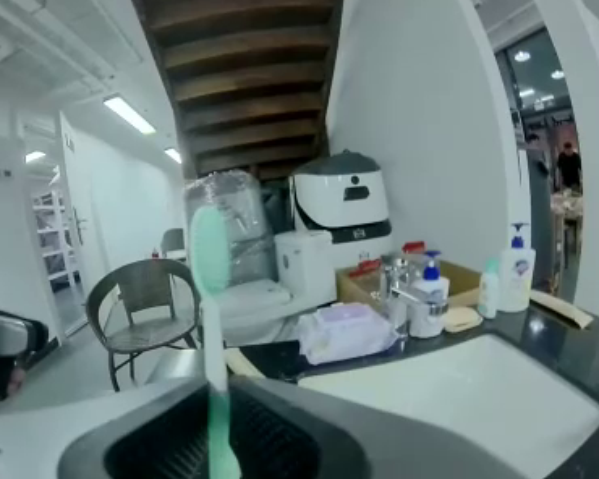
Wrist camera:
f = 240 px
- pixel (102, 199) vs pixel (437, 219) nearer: pixel (437, 219)
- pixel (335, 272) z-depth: 1.2 meters
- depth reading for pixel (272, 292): 1.1 meters
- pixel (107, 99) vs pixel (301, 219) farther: pixel (107, 99)
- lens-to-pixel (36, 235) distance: 1.2 meters
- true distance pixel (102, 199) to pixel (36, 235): 1.1 meters
